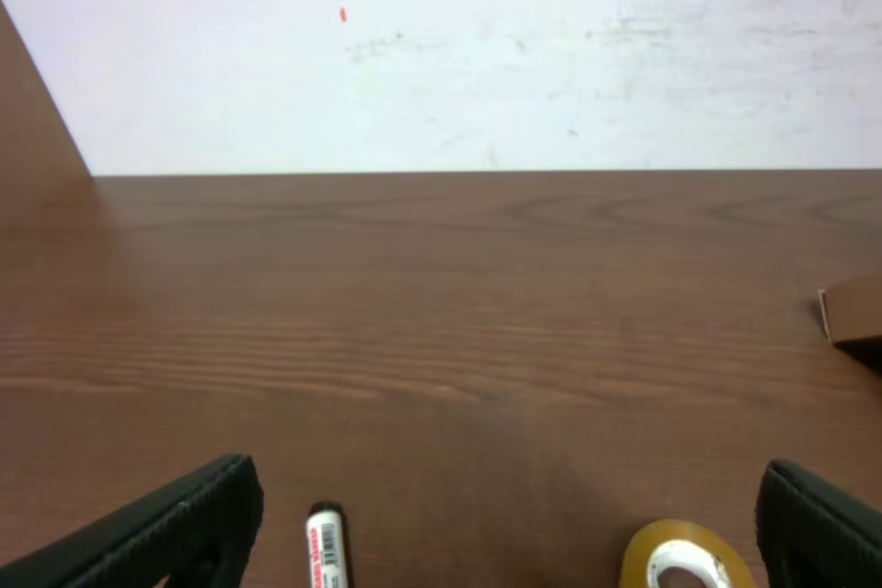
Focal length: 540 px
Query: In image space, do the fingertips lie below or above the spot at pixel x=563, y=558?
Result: Above
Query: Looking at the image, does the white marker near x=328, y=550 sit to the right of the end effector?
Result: No
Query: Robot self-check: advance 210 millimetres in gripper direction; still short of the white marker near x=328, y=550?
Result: No
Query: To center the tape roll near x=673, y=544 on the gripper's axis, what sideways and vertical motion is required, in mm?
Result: 74 to the right, 126 down
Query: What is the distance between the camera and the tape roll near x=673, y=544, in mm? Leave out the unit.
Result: 232
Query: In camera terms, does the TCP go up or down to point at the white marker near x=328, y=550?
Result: down
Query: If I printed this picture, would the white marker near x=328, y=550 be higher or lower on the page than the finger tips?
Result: Lower
